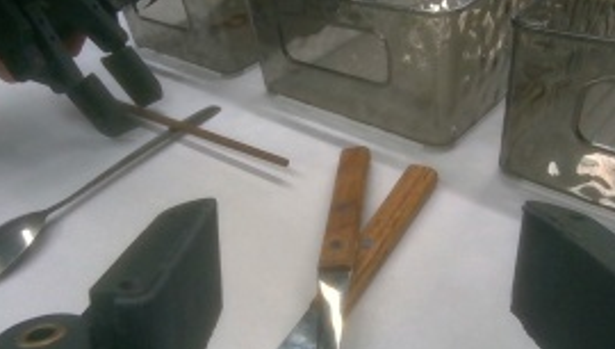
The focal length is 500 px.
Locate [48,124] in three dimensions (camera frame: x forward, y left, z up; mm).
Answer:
(366, 187, 36)

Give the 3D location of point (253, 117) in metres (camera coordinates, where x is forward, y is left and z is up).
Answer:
(0.333, 0.035, 0.038)

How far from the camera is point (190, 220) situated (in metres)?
0.09

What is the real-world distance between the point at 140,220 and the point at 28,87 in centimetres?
24.0

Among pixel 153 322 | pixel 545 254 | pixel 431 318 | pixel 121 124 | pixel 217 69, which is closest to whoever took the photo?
pixel 153 322

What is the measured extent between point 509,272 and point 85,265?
19.3cm

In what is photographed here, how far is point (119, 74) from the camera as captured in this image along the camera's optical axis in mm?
348

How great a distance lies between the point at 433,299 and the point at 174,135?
205 mm

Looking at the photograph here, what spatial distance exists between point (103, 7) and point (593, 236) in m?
0.33

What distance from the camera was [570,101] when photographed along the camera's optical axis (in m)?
0.20

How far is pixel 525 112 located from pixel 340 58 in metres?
0.11

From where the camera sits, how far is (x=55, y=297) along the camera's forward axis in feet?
0.73

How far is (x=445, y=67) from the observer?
24.4 cm

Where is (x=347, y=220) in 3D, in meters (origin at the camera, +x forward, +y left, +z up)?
(0.210, -0.017, -0.019)

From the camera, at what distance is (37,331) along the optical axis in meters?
0.06

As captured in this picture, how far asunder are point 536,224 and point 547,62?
0.14 m

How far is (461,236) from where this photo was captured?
21.9 centimetres

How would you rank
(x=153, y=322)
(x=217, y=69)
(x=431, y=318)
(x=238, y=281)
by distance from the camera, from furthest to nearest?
(x=217, y=69)
(x=238, y=281)
(x=431, y=318)
(x=153, y=322)

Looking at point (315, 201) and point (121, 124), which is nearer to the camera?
point (315, 201)

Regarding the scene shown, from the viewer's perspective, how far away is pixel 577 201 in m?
0.22

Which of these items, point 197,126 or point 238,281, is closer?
point 238,281

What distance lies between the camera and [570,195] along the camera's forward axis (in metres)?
0.22
